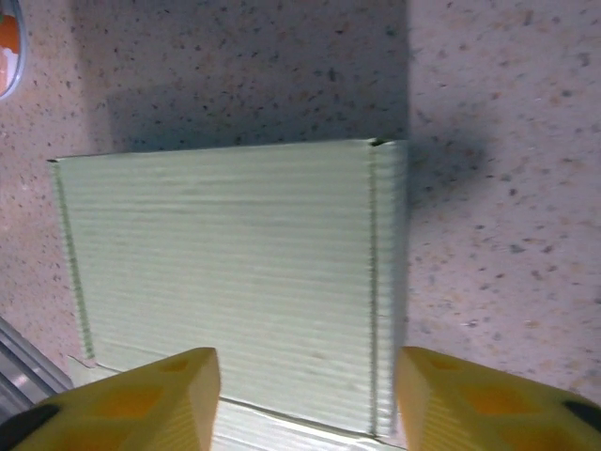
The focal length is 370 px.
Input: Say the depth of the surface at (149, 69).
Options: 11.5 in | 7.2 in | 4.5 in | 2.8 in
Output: 7.2 in
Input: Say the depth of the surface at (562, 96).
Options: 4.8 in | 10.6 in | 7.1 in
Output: 4.8 in
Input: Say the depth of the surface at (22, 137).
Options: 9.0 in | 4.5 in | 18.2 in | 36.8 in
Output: 9.0 in
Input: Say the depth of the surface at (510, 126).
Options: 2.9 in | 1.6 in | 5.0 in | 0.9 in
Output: 5.0 in
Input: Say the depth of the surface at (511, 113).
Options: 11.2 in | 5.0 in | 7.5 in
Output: 5.0 in
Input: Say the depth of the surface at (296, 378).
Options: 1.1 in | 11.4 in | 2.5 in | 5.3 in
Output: 5.3 in
